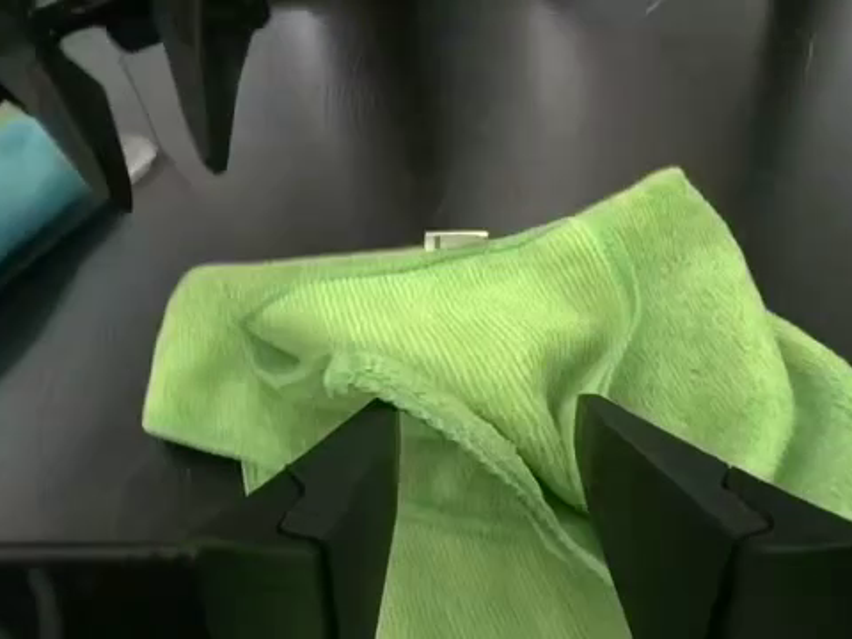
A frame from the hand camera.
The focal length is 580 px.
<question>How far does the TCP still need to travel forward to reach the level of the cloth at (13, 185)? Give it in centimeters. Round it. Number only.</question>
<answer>21</answer>
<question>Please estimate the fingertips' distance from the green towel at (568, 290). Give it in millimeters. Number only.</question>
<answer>79</answer>
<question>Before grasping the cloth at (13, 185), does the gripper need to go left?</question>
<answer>Yes</answer>
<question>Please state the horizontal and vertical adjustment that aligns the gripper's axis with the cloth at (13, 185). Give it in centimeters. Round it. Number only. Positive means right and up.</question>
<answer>-23, 2</answer>
